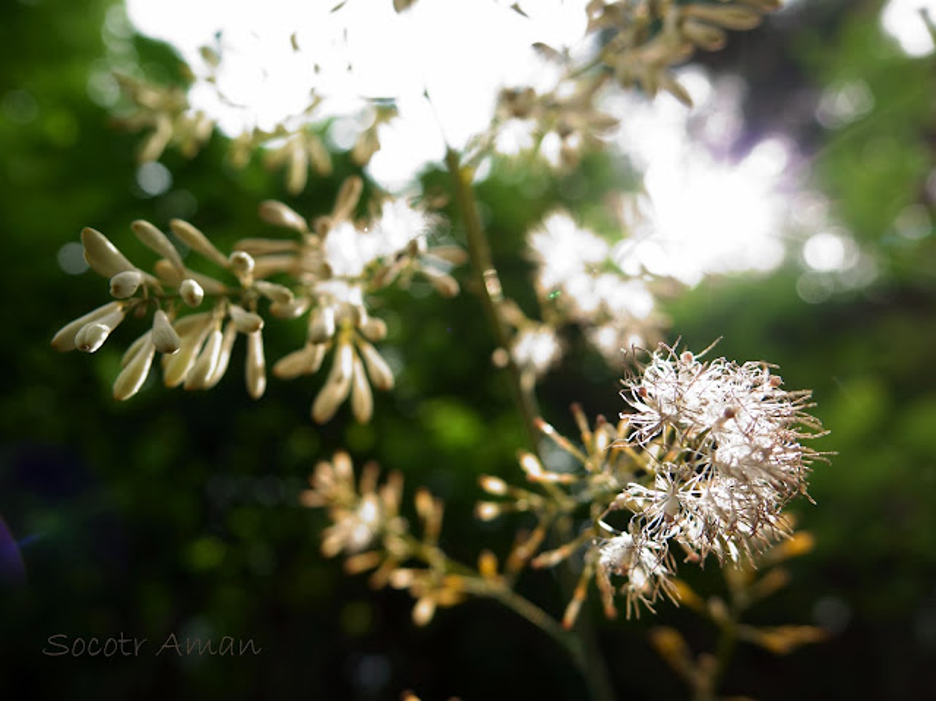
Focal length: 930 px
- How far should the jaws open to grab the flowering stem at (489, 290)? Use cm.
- ~0.3 cm.
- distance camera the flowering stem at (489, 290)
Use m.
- ~0.137 m.
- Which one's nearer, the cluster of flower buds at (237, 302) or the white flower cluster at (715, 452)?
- The white flower cluster.
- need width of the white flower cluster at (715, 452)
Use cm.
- ~2.2 cm.
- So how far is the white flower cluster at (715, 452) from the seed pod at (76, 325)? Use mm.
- ~69 mm.
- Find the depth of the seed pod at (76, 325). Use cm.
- ~10.0 cm.
